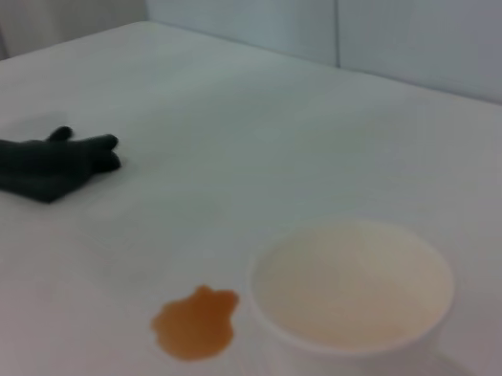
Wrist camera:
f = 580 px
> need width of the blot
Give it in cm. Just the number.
4.9
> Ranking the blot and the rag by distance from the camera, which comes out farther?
rag
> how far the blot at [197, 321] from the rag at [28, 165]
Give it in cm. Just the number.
20.6
